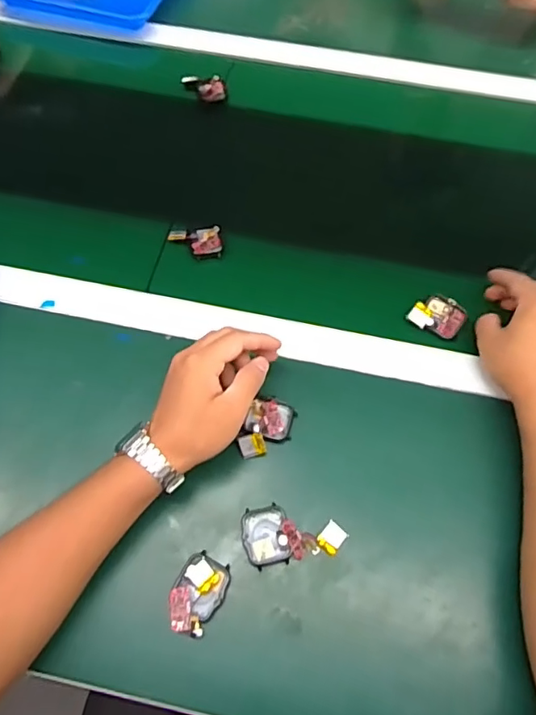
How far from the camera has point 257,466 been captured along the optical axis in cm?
45.2

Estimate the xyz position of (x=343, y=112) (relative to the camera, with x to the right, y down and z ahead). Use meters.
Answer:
(0.150, -0.486, 1.020)

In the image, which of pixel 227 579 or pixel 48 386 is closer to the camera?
pixel 227 579

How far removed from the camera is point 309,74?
1.000 m

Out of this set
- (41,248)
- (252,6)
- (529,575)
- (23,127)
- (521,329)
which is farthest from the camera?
(23,127)

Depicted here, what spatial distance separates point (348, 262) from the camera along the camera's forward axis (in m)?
0.537

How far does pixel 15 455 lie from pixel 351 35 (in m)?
0.809

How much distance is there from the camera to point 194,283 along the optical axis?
54.6 centimetres

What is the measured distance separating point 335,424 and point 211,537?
147 mm

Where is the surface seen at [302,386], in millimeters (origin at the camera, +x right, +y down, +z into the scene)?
(32, 27, 477)

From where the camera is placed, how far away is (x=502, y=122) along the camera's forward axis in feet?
2.956

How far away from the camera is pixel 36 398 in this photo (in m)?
0.483

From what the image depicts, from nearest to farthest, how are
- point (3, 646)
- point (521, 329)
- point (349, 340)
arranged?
point (3, 646) → point (521, 329) → point (349, 340)

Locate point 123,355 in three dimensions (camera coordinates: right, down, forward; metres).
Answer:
(-0.141, -0.002, 0.502)

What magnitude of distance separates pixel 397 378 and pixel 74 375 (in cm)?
30.8

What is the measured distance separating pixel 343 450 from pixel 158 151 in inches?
39.08

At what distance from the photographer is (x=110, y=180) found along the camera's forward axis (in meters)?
1.222

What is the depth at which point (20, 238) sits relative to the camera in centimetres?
64.7

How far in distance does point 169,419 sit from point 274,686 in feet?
0.695

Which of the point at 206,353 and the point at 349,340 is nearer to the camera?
the point at 206,353

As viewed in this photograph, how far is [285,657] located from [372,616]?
0.241ft

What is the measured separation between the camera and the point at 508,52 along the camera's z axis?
0.767 metres

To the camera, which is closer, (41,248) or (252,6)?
(41,248)
